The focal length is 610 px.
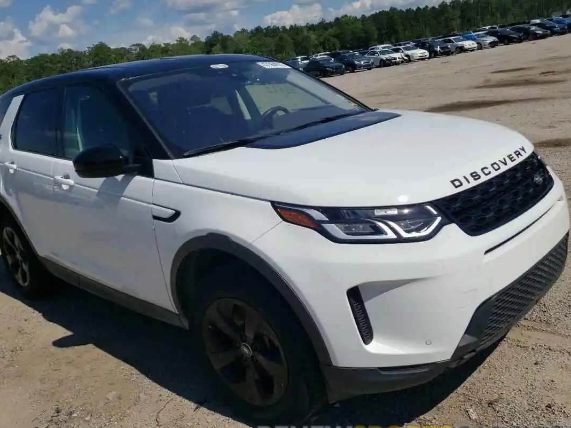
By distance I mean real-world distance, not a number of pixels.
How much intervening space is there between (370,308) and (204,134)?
1.53 m

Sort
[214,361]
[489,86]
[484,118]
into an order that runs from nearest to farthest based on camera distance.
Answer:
[214,361], [484,118], [489,86]

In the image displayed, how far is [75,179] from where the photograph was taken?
13.3ft

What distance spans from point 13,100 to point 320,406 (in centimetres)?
398

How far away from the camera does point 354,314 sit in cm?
267

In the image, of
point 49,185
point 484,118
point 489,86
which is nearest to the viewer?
point 49,185

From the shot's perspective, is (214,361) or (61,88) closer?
(214,361)

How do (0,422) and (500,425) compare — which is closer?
(500,425)

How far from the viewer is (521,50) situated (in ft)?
129

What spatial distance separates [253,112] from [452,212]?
1701 millimetres

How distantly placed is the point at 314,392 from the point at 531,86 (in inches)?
633

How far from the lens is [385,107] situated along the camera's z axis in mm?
17210

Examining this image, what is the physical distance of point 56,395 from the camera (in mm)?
3896

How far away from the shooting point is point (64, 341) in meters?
4.66

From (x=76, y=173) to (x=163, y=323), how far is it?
5.17 ft

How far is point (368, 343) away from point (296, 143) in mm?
1204

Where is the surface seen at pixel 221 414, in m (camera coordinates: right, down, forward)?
(-0.35, 1.12, 3.41)

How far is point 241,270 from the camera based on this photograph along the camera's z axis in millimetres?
3036

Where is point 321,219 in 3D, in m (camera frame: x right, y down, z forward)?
(0.16, 0.02, 2.70)

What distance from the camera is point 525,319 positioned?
3938 millimetres

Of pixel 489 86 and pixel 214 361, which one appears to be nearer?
pixel 214 361

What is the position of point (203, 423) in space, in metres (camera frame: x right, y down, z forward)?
(-0.45, 1.15, 3.34)

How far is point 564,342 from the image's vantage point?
3.60 m
